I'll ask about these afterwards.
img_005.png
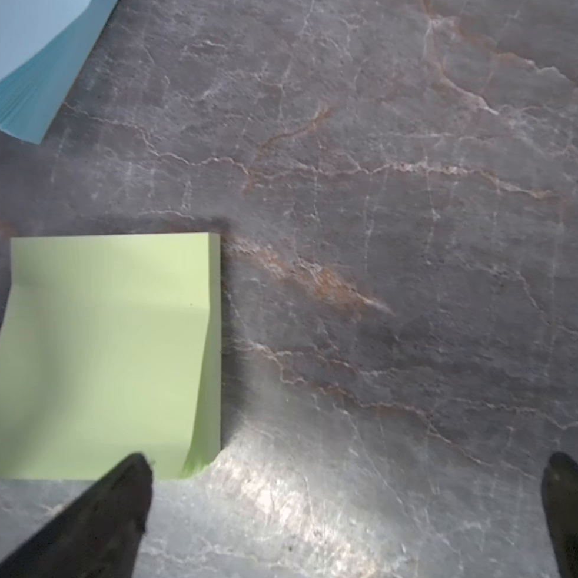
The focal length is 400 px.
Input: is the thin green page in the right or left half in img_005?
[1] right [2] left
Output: 2
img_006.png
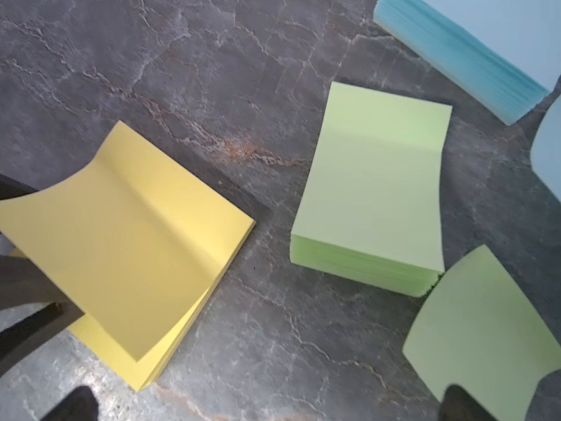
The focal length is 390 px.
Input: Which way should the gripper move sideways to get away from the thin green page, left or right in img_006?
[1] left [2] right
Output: 1
